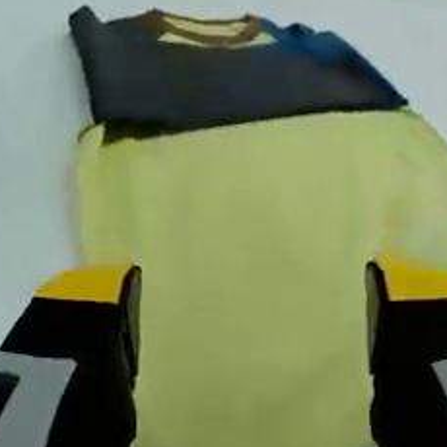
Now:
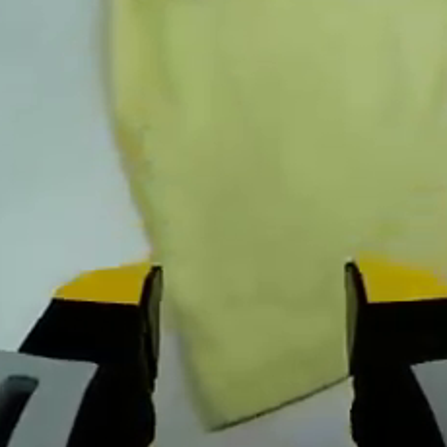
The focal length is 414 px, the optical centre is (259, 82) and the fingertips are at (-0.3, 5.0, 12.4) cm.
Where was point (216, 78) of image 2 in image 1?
[177, 231]
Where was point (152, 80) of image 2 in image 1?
[119, 236]
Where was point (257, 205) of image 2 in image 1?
[214, 345]
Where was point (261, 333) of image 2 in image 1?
out of view
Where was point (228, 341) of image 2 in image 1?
out of view
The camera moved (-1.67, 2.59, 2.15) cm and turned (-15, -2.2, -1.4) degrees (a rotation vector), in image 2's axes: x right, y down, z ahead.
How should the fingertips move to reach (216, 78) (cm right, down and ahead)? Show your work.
In image 1: (177, 231)
Lens distortion: too large to triangulate
Estimated depth ≈ 22.0 cm
Right of the camera = (x − centre x) × depth / focal length = (216 − 259) × 22.0 / 414 = -2.3 cm
Down from the camera = (y − centre y) × depth / focal length = (78 − 82) × 22.0 / 414 = -0.2 cm
From the fingertips = (right, down, depth) − fingertips = (-2.3, -0.2, 22.0) − (-0.3, 5.0, 12.4) = (-2.0, -5.2, 9.6) cm
Is that point where the fingertips would close? no
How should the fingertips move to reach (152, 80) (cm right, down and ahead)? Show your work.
In image 1: (119, 236)
Lens distortion: too large to triangulate
Estimated depth ≈ 20.6 cm
Right of the camera ≈ -5.5 cm
Down from the camera ≈ -0.1 cm
From the fingertips = (right, down, depth) − fingertips = (-5.5, -0.1, 20.6) − (-0.3, 5.0, 12.4) = (-5.2, -5.1, 8.2) cm
Is that point where the fingertips would close? no
